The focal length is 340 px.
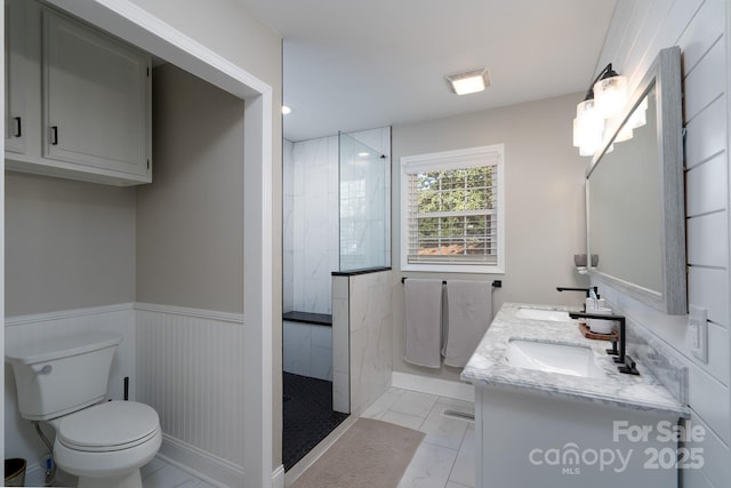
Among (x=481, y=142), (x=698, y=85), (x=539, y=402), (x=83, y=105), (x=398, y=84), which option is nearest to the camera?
(x=698, y=85)

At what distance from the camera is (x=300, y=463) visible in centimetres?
198

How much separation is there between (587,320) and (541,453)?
2.91 feet

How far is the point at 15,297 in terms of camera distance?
5.92 ft

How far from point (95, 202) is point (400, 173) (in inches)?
91.8

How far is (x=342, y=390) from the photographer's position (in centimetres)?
258

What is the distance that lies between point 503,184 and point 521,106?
24.6 inches

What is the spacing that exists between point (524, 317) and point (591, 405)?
1326 mm

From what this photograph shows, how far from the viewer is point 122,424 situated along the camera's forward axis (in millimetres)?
1651

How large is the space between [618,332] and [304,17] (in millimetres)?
2073

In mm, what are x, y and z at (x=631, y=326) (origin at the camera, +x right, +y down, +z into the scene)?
(1110, 344, 1418)

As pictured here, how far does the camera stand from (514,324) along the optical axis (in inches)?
75.3

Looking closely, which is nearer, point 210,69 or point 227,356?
point 210,69

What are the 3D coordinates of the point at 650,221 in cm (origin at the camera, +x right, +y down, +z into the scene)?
(86, -7, 102)

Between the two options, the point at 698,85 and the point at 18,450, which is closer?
the point at 698,85

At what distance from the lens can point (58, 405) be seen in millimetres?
1748

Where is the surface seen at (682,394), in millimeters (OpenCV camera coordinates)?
(860, 409, 920)

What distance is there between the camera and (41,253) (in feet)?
6.25

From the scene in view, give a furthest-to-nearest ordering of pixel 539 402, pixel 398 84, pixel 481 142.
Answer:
pixel 481 142
pixel 398 84
pixel 539 402

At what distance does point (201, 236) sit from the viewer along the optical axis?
200cm

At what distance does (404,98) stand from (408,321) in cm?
189

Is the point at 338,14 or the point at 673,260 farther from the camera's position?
the point at 338,14

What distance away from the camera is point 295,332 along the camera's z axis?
11.2ft
